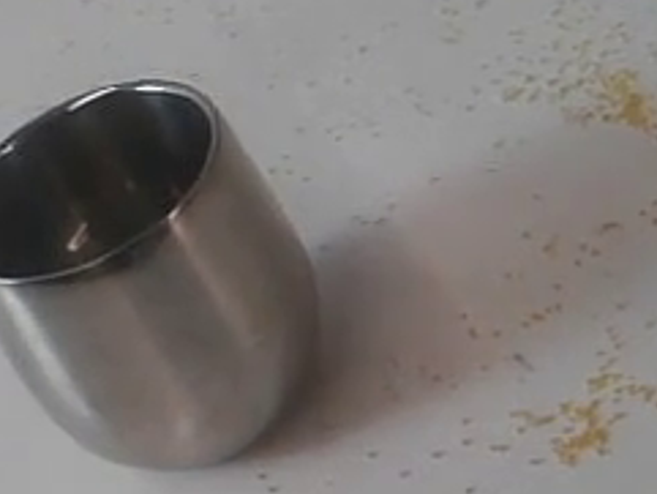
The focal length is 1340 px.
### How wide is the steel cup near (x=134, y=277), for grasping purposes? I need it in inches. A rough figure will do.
Approximately 3 inches.

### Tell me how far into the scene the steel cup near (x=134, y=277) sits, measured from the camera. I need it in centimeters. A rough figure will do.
Approximately 28 centimeters.

